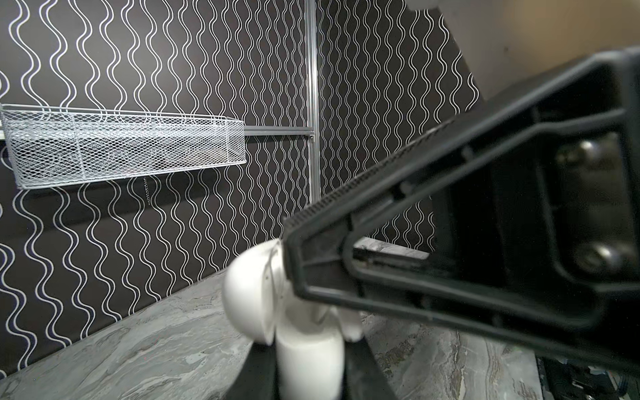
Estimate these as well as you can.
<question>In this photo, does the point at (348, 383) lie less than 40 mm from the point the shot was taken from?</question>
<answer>No</answer>
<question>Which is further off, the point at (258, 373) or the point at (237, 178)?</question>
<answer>point at (237, 178)</answer>
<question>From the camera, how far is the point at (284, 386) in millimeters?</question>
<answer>66</answer>
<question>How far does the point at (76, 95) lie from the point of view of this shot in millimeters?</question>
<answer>431</answer>
